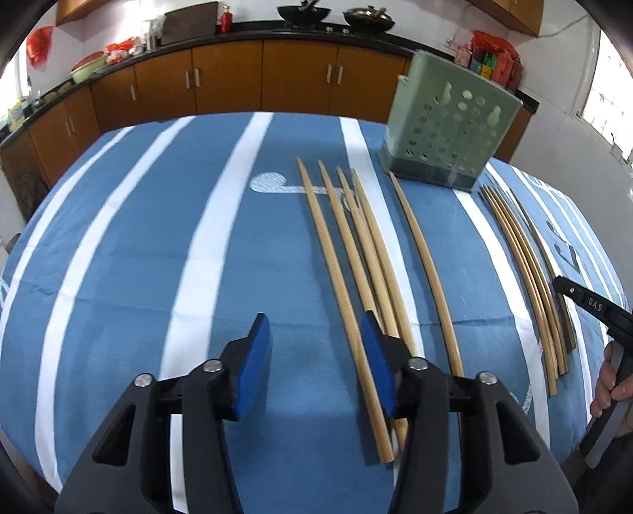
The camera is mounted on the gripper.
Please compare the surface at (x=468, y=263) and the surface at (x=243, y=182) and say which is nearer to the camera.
surface at (x=468, y=263)

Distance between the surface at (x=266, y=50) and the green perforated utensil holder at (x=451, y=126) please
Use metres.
1.176

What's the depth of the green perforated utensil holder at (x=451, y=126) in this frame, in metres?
0.193

